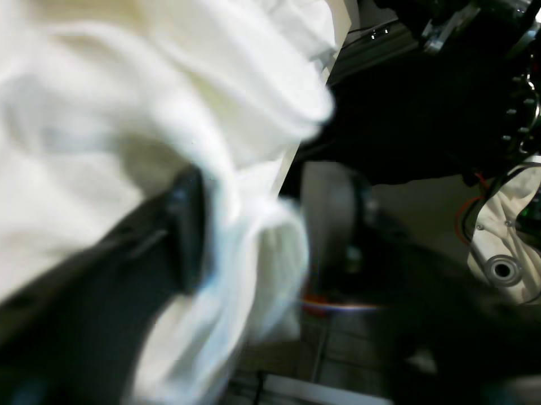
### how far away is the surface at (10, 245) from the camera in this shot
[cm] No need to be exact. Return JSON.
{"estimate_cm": 12}

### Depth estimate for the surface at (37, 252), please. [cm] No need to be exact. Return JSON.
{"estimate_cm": 13}

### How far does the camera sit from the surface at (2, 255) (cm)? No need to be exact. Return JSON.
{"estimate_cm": 12}

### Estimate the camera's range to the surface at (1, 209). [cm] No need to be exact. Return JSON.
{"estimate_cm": 12}

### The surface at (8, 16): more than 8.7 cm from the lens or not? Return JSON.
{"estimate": true}

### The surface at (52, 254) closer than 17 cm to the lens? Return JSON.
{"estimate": true}

